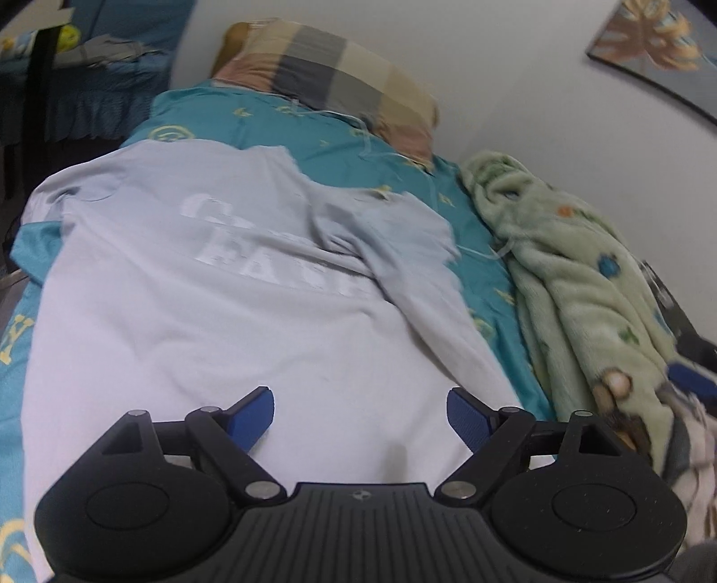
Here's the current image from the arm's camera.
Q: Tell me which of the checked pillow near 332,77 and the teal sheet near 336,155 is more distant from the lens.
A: The checked pillow.
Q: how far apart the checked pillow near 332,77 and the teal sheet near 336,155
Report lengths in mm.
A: About 445 mm.
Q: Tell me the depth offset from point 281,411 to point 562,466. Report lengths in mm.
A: About -126 mm.
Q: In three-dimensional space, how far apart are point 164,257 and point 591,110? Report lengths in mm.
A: About 1313 mm.
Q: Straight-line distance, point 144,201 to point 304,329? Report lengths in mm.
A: About 185 mm.
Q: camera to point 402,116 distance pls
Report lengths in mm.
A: About 933 mm.
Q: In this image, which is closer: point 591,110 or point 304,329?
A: Point 304,329.
